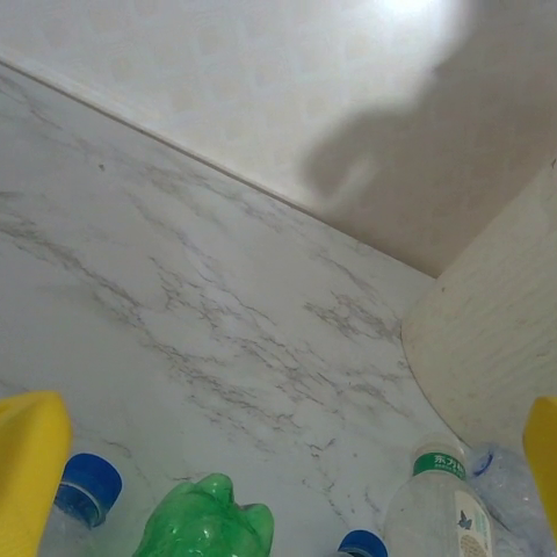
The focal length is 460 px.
Input: How far away from the viewer does the green bottle at pixel (x=207, y=525) sit?
Output: 0.209 metres.
Input: In the left-right direction, how far is the green bottle at pixel (x=207, y=525) from the fingers?
Output: Left: 0.041 metres.
